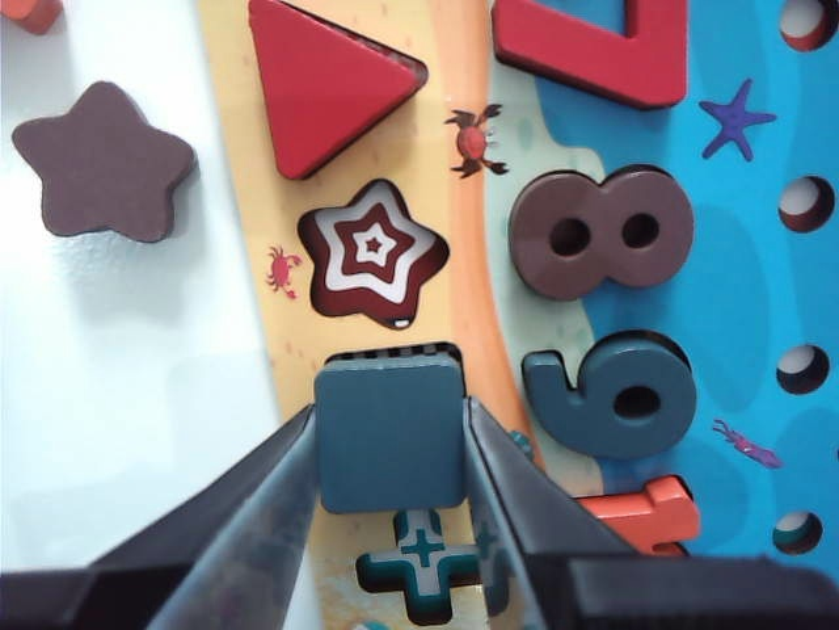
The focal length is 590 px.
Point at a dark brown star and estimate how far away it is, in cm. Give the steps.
Pixel: (109, 169)
Edge pixels: (42, 209), (174, 135)
Span in the image = sqrt((174 - 42)^2 + (209 - 135)^2) = 151 px
True span: about 3.2 cm
Distance = focal length * true span / span in the image = 590 * 3.2 / 151 = 12.5 cm
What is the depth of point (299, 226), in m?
0.144
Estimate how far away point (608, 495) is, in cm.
15.9
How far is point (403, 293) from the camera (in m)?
0.151
